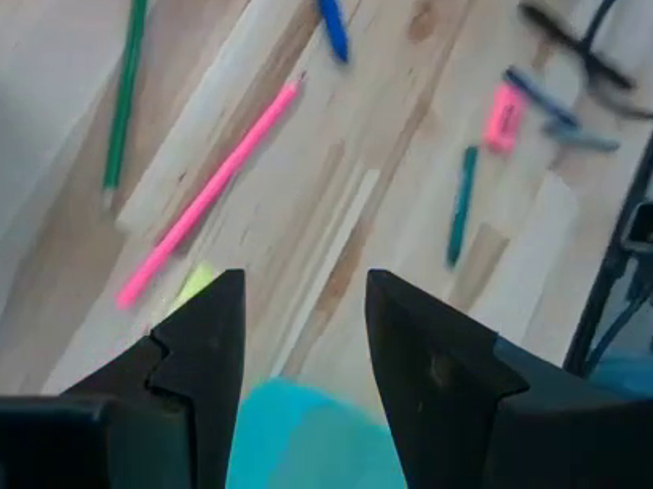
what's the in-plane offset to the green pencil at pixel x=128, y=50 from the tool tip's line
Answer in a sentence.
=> Move the gripper 8.7 cm left and 3.9 cm up.
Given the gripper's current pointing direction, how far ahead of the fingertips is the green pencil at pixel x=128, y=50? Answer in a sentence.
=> I'd say 19.8 cm.
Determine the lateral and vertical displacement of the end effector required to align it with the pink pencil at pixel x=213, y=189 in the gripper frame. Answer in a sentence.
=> Aligning the claw with the pink pencil at pixel x=213, y=189 in the gripper's own frame takes 4.2 cm left and 3.7 cm down.
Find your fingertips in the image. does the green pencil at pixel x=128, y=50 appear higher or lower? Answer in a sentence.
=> In the image, the green pencil at pixel x=128, y=50 appears higher than the fingertips.
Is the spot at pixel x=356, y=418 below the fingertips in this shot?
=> Yes.
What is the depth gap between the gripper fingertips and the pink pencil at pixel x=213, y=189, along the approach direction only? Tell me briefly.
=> Estimated 18.7 cm.
